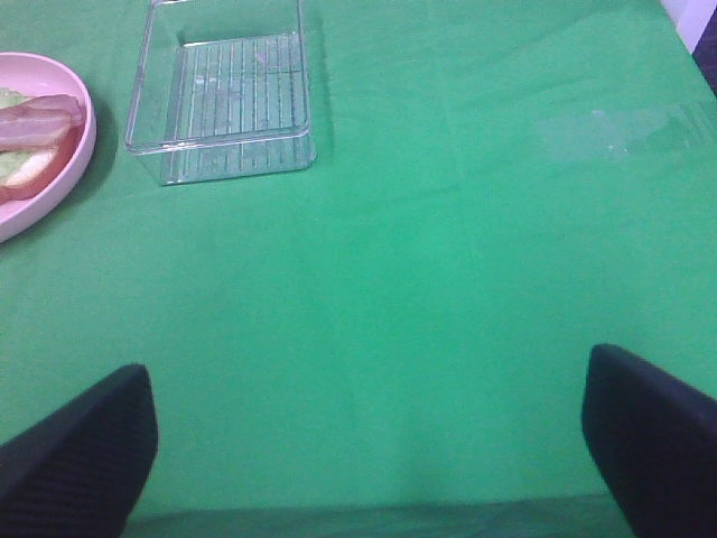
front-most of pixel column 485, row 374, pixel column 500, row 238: pixel column 485, row 374
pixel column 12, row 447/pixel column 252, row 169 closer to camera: pixel column 12, row 447
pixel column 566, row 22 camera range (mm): 499
